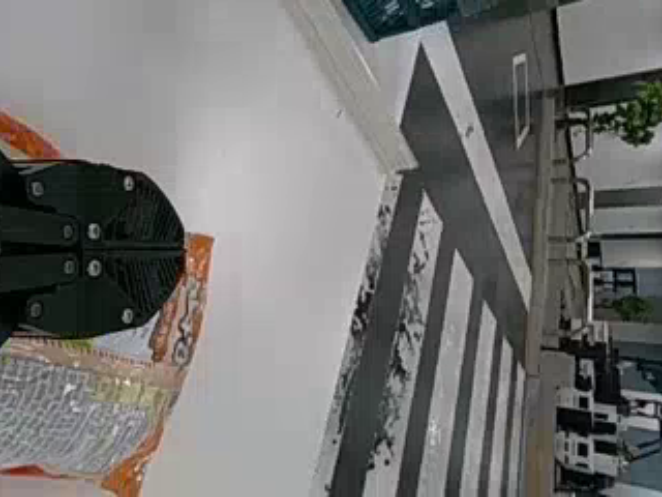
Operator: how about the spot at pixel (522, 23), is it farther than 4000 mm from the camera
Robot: yes
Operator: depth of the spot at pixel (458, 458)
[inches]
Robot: 132.3 in
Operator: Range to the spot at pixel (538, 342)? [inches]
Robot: 232.5 in
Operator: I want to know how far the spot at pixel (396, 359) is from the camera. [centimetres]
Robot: 245.3 cm
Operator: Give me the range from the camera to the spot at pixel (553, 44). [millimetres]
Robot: 8798 mm
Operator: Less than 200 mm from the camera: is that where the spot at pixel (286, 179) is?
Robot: no
